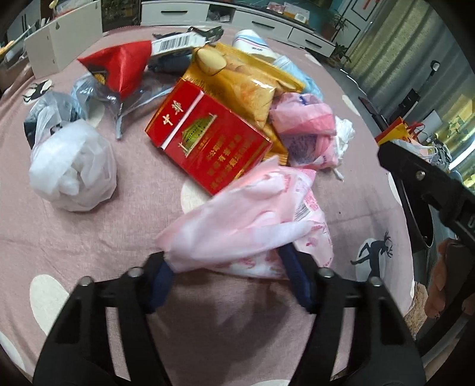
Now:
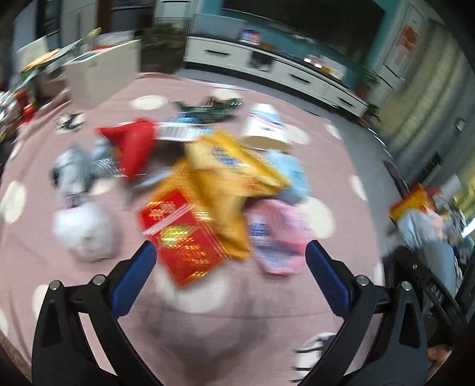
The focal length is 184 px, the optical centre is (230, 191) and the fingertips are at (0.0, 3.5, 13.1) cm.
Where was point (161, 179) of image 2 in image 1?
[162, 96]
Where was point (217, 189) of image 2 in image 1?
[242, 84]
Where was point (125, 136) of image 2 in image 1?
[115, 53]
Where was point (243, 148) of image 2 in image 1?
[249, 56]
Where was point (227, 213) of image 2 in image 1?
[259, 106]
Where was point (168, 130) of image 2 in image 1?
[163, 44]
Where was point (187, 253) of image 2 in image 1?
[220, 149]
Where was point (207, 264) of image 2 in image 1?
[250, 156]
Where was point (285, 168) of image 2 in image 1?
[295, 71]
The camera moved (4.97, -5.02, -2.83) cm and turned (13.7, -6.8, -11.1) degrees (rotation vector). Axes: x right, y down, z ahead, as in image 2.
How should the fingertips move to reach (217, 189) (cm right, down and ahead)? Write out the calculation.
Same point in image 1: (242, 84)
Lens distortion: noticeable, but triangulation still works here
Without the rotation = (242, 84) rotated by (-13.7, 6.8, 11.1) degrees = (277, 141)
Disparity in x = 277 - 217 = 60 px
Pixels from centre = 277 - 230 = 47 px
Depth = (focal length * move right - pixels from centre * move ahead) / disparity = (184 * 4.97 - 47 * (-2.83)) / 60 = (914.48 - (-133.01)) / 60 = 1047.49 / 60 = 17.5 cm
Right of the camera = (x - centre x) * depth / focal length = (217 - 230) * 17.5 / 184 = -1.2 cm
Down from the camera = (y - centre y) * depth / focal length = (189 - 191) * 17.5 / 184 = -0.2 cm
Offset = (right, down, depth) - fingertips = (-1.2, -0.2, 17.5) - (0.0, 3.5, 13.1) = (-1.2, -3.7, 4.4) cm
Between the fingers? no
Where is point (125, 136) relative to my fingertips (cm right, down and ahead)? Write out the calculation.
Same point in image 1: (115, 53)
Lens distortion: too large to triangulate
Estimated depth ≈ 16.5 cm
Right of the camera ≈ -11.2 cm
Down from the camera ≈ -5.9 cm
Offset = (right, down, depth) - fingertips = (-11.2, -5.9, 16.5) - (0.0, 3.5, 13.1) = (-11.2, -9.4, 3.4) cm
Between the fingers? no
